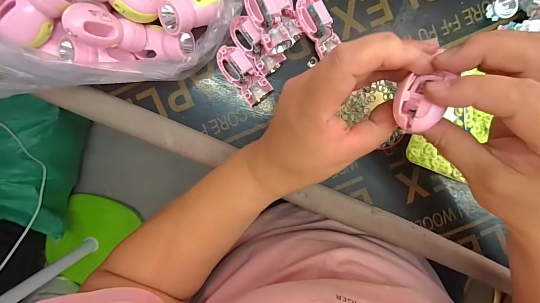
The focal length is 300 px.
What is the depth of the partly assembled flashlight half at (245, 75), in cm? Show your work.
Endpoints: (221, 47), (263, 98)
Real size ≈ 7.2 cm
Size in pixels = √((263 - 221)² + (98 - 47)²) = 66 px
Depth = focal length · real size / size in pixels = 300 · 7.2 / 66 = 32.7 cm
